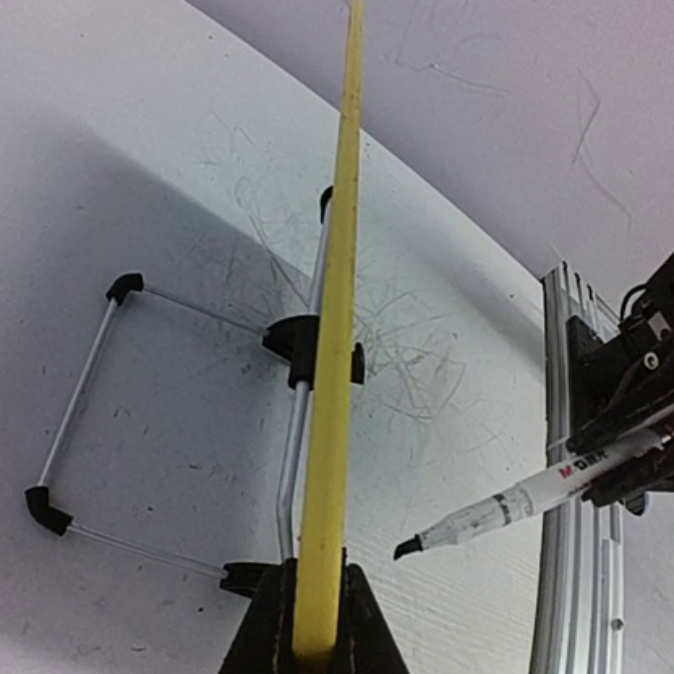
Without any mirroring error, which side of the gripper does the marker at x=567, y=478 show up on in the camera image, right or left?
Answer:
Right.
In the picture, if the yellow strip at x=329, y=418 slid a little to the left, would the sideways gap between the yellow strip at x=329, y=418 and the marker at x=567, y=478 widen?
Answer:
Yes.
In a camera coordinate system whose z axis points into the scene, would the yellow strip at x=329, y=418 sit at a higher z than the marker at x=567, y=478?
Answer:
No.
